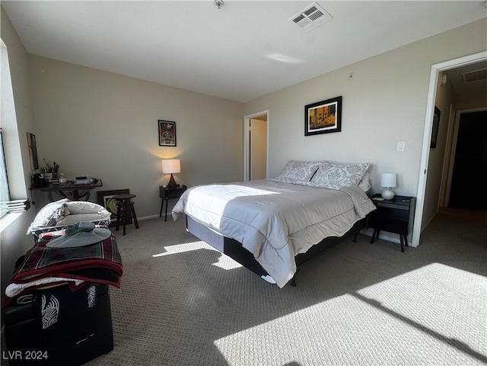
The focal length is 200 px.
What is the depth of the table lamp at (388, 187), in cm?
263.1
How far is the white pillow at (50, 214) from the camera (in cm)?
161.1
